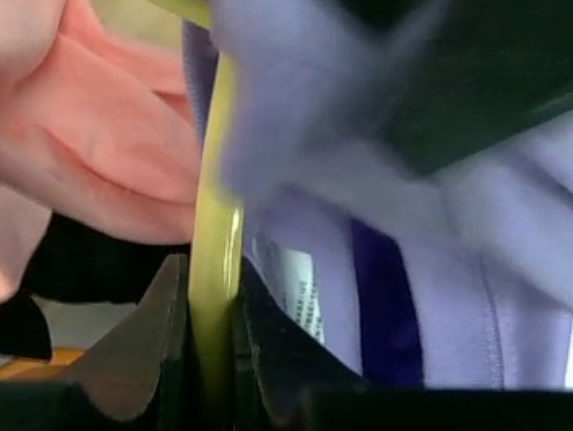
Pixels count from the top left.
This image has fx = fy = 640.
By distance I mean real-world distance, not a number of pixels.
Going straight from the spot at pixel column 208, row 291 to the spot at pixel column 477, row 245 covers 3 inches.
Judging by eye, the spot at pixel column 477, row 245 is 6 inches from the camera.
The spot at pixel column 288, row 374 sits 3 inches from the camera.
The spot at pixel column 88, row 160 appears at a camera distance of 16 inches.
